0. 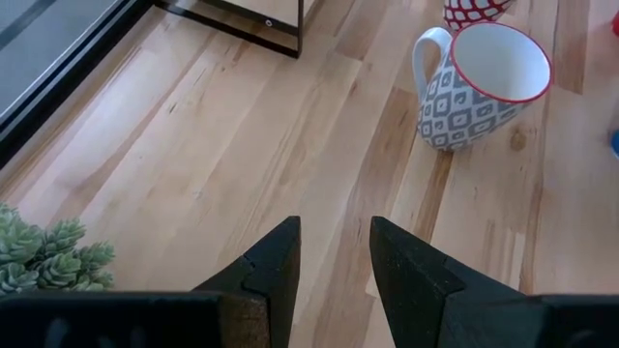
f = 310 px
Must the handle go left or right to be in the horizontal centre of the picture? left
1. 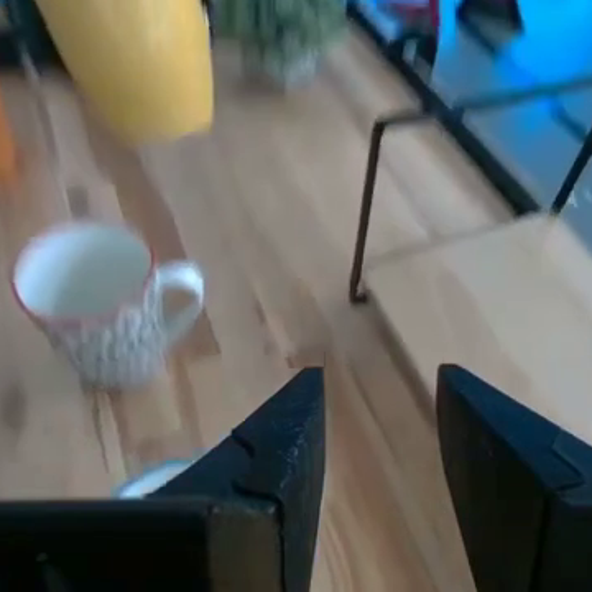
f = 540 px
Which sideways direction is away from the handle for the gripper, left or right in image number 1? right
